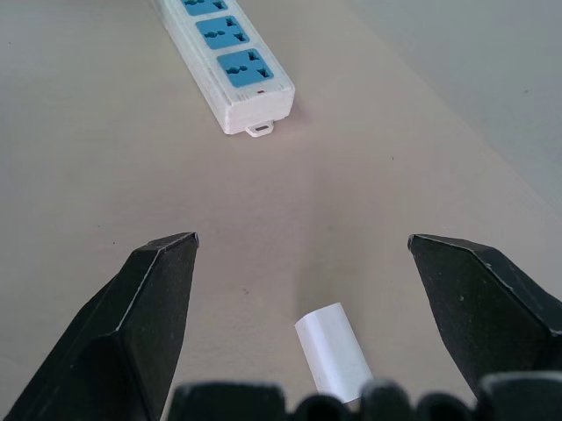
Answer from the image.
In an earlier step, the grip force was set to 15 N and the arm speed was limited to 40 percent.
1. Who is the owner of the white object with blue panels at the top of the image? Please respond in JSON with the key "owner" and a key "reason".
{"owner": null, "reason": "The owner cannot be determined from the photograph."}
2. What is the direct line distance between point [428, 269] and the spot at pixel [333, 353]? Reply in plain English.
Estimated: 9.5 centimeters.
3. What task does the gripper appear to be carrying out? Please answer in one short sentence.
The gripper appears to be approaching a small white cylindrical object in order to pick it up.
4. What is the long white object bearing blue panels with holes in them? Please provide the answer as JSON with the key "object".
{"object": "power strip"}
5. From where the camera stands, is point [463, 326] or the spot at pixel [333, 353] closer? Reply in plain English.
Point [463, 326] is nearer.
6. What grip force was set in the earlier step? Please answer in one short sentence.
The grip force was set to 15 N.
